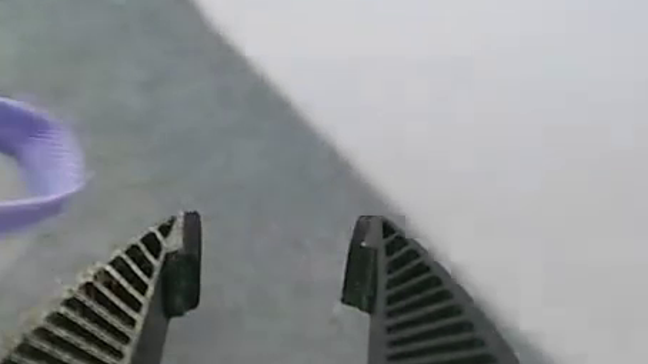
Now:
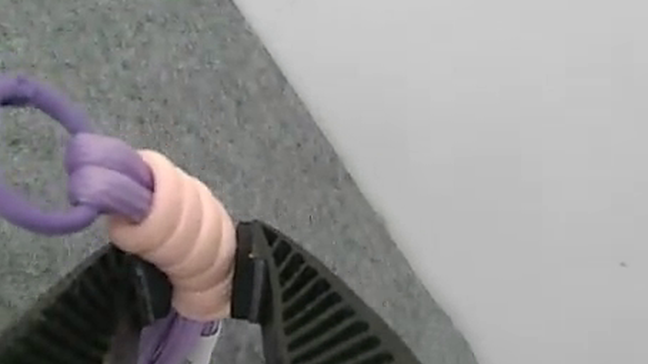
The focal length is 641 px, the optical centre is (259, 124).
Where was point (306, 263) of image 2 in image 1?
on the gripper
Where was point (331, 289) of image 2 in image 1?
on the gripper
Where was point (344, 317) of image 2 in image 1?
on the gripper
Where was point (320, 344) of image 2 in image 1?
on the gripper
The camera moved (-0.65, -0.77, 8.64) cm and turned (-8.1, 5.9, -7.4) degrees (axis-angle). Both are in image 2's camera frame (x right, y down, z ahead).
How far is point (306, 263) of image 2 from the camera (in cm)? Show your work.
Match in image 1: it moves with the camera, so can't triangulate
Depth by eye ~ 11.2 cm
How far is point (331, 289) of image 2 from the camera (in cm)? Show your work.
Match in image 1: it moves with the camera, so can't triangulate
Depth by eye ~ 10.5 cm
